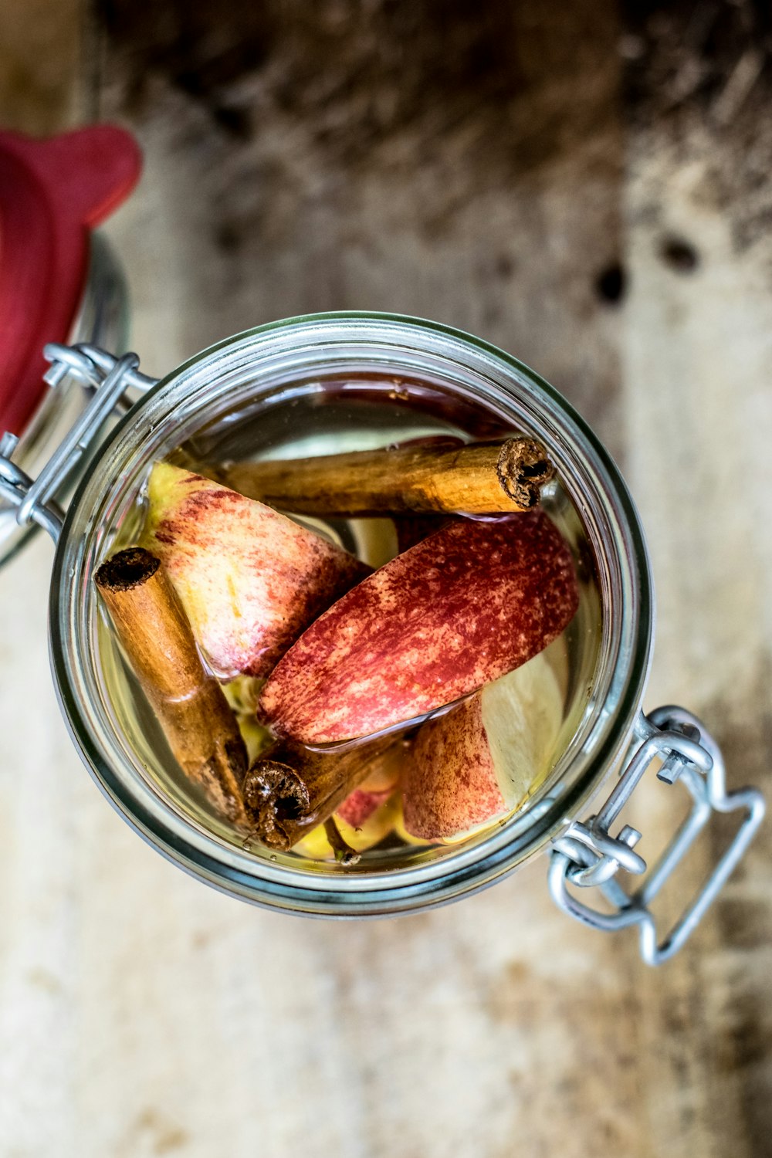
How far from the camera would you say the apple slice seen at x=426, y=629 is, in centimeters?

about 23.3 centimeters

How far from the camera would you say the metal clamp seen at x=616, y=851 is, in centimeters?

about 22.5 centimeters

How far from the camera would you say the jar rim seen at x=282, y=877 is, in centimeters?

about 23.4 centimeters

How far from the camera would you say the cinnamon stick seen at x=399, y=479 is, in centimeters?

about 24.9 centimeters

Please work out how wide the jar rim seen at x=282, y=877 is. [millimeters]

about 95 millimeters

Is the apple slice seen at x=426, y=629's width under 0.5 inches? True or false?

false

